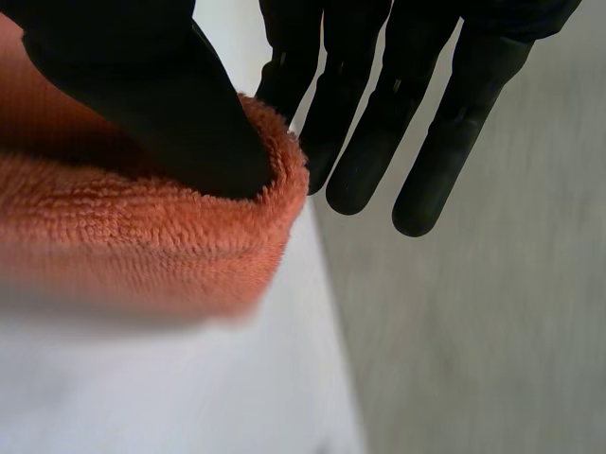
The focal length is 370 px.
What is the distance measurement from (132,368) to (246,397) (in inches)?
5.43

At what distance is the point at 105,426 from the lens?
7.97 inches

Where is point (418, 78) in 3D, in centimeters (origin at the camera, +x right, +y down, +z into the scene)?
(3.9, -4.8, 12.2)

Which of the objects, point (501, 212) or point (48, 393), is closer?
point (48, 393)

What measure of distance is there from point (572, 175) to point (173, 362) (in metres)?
0.585

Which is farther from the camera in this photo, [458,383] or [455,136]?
[458,383]

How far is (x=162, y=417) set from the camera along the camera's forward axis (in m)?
0.240

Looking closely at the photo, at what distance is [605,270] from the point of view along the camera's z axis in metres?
0.518

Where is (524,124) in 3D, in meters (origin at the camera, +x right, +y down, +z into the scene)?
(0.343, -0.152, 0.566)

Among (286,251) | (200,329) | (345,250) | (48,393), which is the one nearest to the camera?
(48,393)

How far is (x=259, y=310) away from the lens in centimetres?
39.7

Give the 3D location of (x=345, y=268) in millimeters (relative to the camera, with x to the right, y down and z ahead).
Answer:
(79, 77, 649)

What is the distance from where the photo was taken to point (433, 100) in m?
0.615

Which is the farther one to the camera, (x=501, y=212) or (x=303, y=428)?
(x=501, y=212)

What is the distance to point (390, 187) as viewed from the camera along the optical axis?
24.81 inches

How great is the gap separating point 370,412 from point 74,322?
54.8 cm

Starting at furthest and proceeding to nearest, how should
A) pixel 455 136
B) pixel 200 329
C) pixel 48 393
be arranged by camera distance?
1. pixel 200 329
2. pixel 48 393
3. pixel 455 136

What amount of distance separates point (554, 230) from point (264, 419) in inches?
19.01

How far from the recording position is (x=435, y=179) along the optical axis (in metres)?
0.118

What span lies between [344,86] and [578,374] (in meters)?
0.603

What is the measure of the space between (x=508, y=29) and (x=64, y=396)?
237 mm

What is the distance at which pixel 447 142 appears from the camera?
0.116 metres

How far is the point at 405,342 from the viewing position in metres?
0.605
